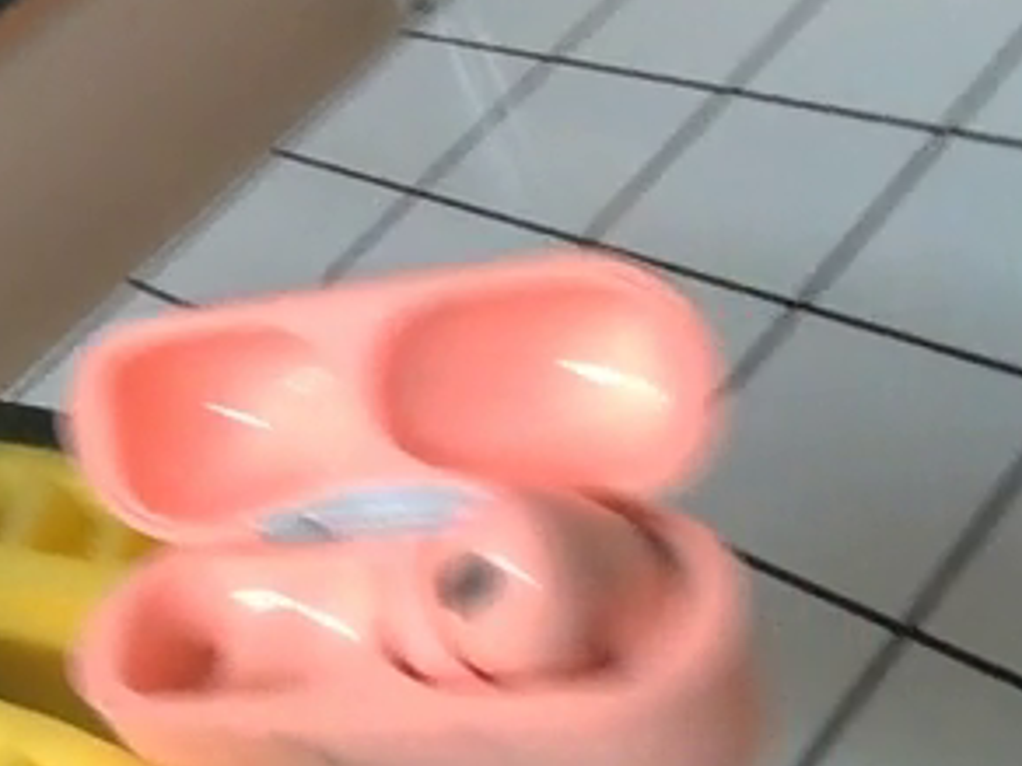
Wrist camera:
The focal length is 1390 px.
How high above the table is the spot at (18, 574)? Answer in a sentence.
Its height is 0.256 m.
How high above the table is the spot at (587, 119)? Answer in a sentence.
Its height is 0.000 m.
